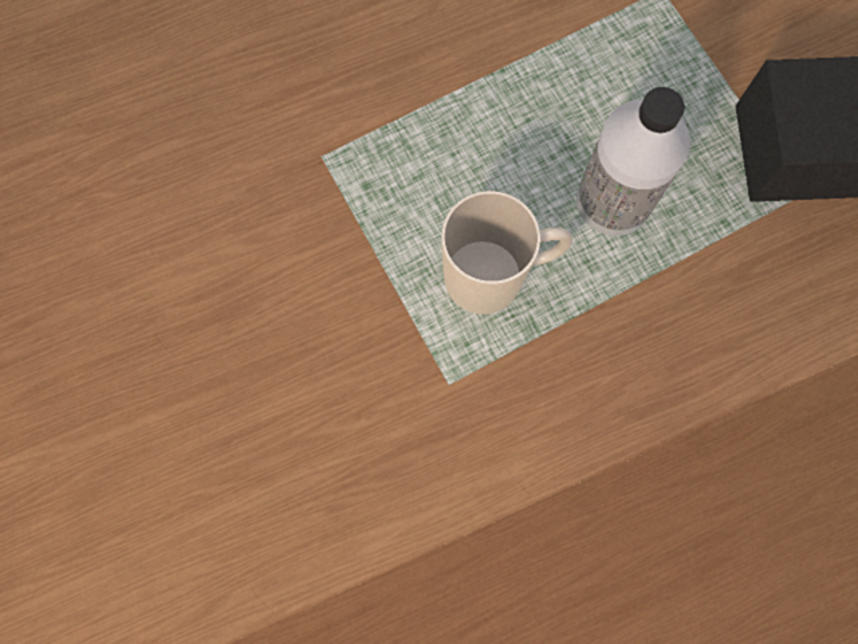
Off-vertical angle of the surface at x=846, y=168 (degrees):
1
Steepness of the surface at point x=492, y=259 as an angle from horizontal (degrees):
0
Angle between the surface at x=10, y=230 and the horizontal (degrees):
0
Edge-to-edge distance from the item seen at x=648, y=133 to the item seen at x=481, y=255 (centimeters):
4.2
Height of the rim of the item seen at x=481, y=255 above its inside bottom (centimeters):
9.8
